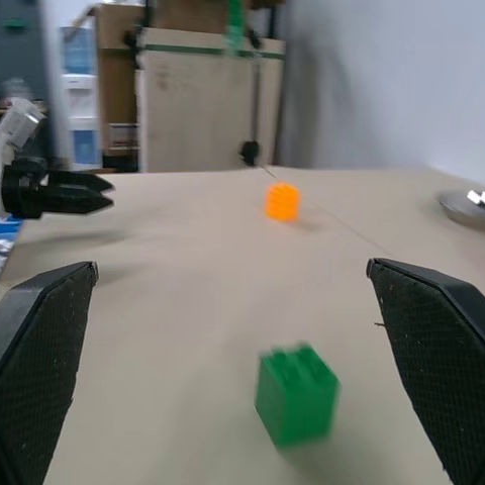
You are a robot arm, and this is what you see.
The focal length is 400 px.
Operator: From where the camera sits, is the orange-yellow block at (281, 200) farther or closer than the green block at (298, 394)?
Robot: farther
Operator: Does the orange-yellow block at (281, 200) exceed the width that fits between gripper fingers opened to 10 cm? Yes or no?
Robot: no
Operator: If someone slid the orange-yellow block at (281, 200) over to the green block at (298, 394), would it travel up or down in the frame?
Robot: down
